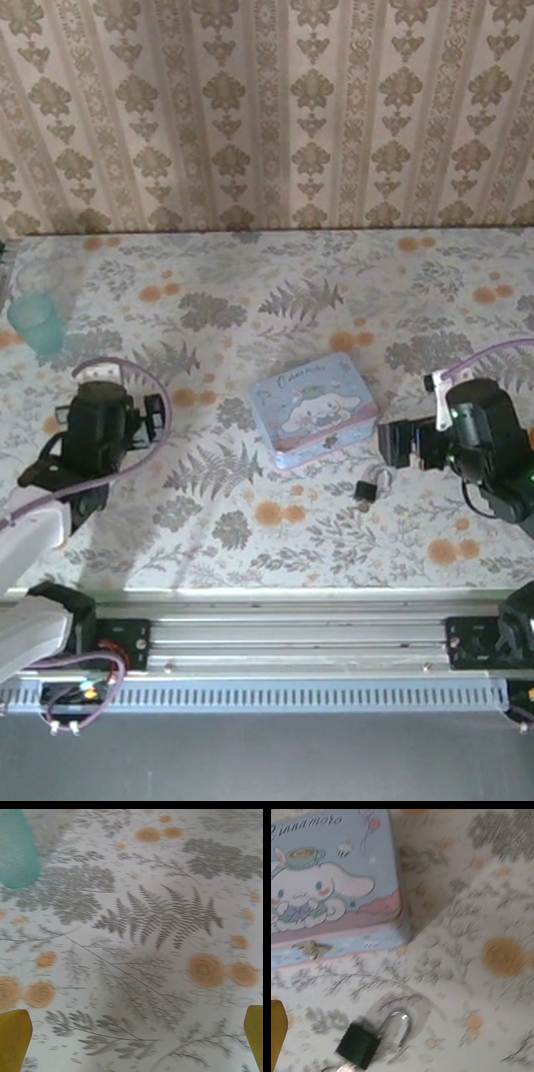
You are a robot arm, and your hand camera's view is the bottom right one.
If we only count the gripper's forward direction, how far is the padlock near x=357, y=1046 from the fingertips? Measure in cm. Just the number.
8.2
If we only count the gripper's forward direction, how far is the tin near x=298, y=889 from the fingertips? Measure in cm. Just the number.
13.4
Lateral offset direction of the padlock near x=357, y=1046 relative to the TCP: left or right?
left
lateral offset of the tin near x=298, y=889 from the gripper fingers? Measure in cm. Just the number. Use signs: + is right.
-9.5
